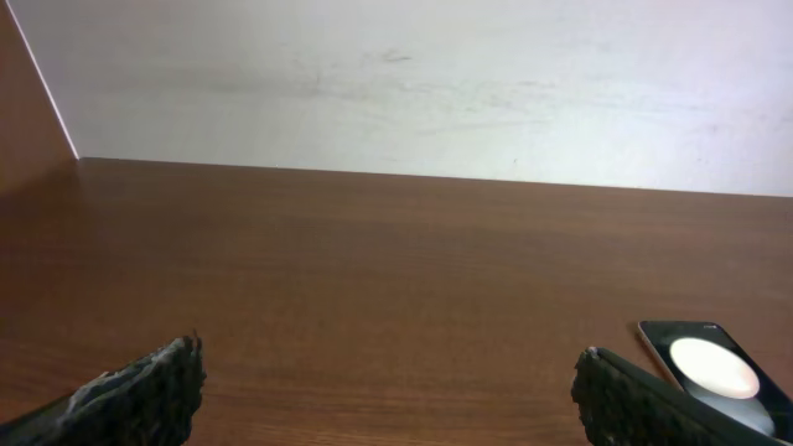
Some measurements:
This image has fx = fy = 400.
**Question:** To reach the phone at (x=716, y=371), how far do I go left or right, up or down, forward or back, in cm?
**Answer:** 24.3 centimeters right, then 16.1 centimeters down, then 15.2 centimeters forward

